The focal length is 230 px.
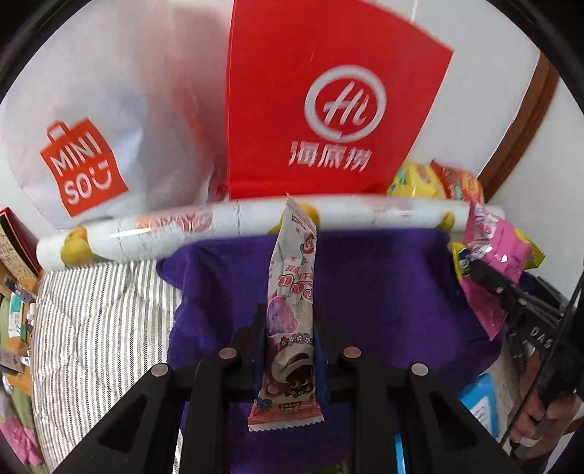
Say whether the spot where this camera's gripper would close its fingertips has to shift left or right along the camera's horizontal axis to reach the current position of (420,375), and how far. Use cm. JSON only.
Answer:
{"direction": "right", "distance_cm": 4.5}

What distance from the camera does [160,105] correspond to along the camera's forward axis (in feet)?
0.434

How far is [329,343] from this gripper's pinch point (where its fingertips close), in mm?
52

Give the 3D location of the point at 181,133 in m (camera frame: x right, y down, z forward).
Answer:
(-0.102, -0.115, 0.175)

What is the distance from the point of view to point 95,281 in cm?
19.0

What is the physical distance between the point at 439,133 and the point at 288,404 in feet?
1.671

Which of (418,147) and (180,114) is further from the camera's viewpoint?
(418,147)

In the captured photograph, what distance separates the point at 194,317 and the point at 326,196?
17.4 cm

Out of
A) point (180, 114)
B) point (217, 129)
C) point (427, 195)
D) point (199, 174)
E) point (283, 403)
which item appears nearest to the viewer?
point (283, 403)

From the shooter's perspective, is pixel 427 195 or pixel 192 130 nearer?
pixel 192 130

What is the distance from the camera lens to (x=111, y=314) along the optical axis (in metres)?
0.176

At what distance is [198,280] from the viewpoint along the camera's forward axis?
180mm

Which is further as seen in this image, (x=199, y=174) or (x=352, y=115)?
(x=199, y=174)

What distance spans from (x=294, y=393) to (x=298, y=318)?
0.037 m

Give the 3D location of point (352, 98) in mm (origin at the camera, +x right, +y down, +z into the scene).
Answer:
(61, -148, 171)

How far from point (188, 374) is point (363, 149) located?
0.844 ft

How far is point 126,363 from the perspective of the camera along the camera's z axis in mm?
153

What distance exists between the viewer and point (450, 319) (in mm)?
222

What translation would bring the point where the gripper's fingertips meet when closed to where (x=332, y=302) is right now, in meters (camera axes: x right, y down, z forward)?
(0.045, 0.015, 0.091)

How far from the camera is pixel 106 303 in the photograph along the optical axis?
0.181 metres

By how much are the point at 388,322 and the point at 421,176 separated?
0.275 metres

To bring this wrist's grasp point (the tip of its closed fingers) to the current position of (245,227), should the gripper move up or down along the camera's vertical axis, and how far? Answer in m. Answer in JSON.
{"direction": "up", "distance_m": 0.059}

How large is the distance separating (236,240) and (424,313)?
230 millimetres

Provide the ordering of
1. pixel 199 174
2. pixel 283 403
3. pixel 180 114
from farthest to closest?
pixel 199 174 > pixel 180 114 > pixel 283 403

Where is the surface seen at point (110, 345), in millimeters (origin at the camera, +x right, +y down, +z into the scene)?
(-179, 92, 158)

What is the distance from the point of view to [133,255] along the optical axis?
0.620 feet

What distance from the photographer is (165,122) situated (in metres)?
0.149
